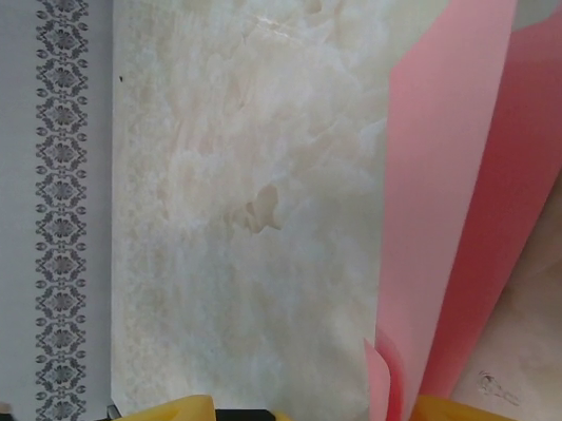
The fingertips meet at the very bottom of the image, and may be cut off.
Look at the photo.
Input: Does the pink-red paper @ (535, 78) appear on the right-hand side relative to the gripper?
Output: yes
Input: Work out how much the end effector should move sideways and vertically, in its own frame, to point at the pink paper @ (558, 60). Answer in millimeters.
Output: right by 63, up by 72
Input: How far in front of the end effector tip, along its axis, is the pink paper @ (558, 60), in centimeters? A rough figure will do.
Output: 5
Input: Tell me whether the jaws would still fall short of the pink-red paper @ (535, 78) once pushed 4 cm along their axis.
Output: yes
